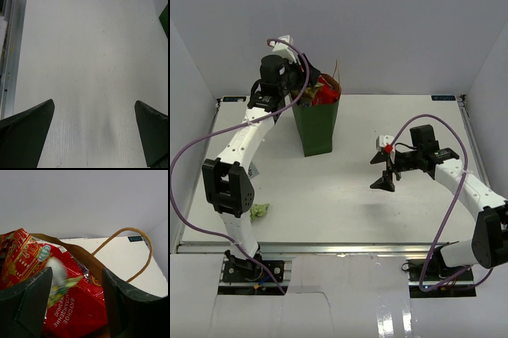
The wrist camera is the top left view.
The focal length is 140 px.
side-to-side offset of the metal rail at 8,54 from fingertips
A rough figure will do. left 9 inches
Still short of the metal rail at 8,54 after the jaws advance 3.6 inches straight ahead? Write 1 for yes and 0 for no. 1
